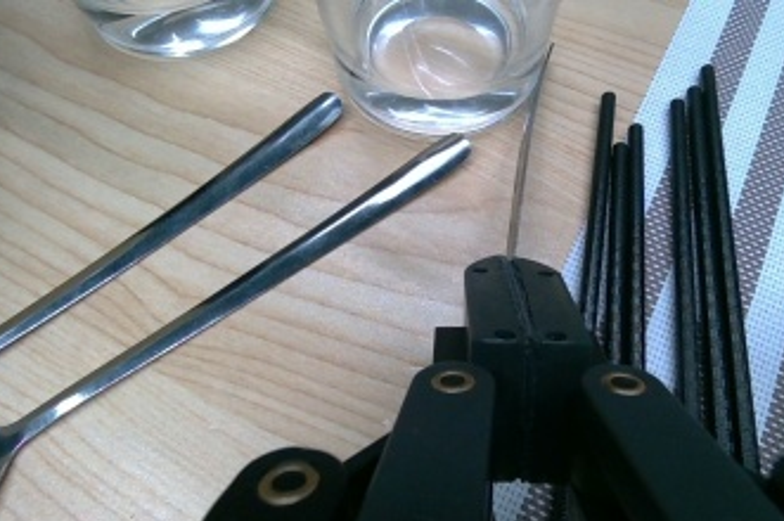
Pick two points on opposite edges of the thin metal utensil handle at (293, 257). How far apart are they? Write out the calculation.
Actual span: about 13.3 cm
Endpoints: (17, 441), (467, 142)
Apparent span = sqrt((467 - 17)^2 + (441 - 142)^2) = 540 px
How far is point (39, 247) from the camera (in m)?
0.137
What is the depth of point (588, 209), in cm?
14.6
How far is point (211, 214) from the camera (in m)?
0.142
